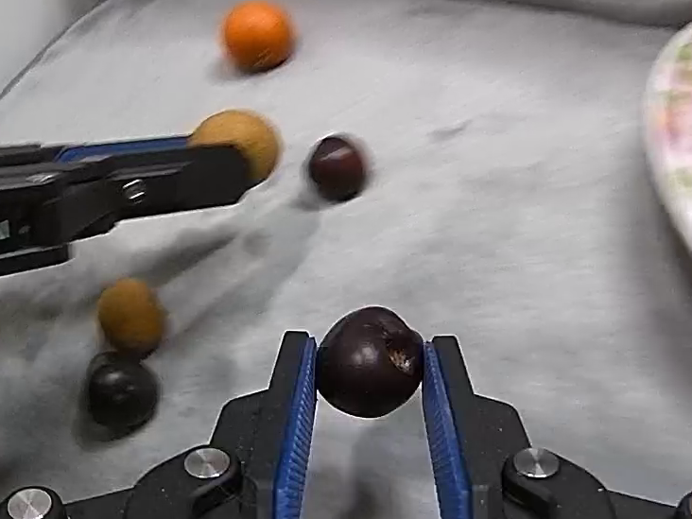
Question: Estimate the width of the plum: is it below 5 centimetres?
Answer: Yes

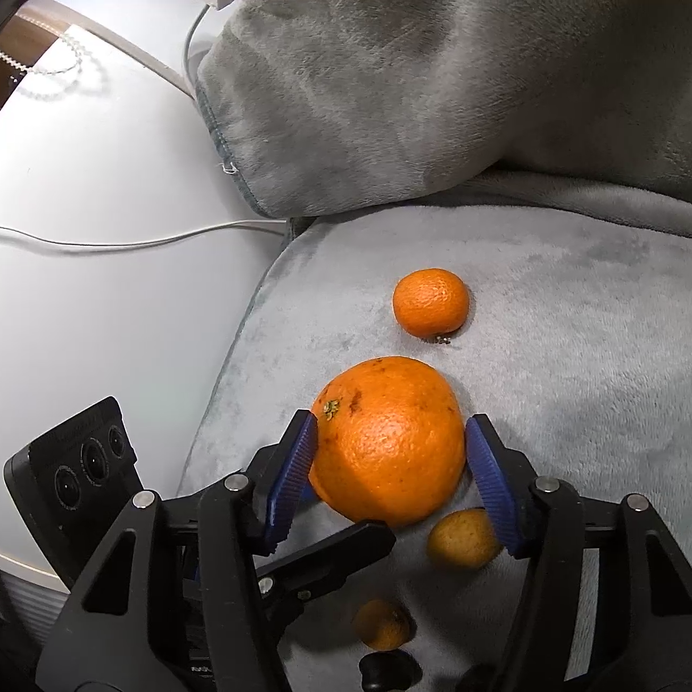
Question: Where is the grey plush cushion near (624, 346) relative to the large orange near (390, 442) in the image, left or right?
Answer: right

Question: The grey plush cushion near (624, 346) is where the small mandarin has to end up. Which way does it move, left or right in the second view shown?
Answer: right

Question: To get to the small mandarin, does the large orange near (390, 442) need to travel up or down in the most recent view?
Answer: up

